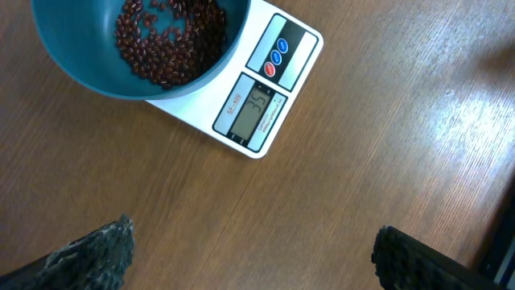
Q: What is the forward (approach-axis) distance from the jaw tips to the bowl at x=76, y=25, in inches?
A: 7.0 in
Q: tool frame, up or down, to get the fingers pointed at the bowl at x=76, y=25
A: up
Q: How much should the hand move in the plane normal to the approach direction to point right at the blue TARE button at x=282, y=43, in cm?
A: 2.5 cm right and 4.8 cm up
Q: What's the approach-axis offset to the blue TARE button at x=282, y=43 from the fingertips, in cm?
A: 22.6 cm
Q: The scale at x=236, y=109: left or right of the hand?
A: left
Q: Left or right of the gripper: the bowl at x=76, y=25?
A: left
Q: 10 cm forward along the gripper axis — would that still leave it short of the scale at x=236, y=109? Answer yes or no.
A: yes
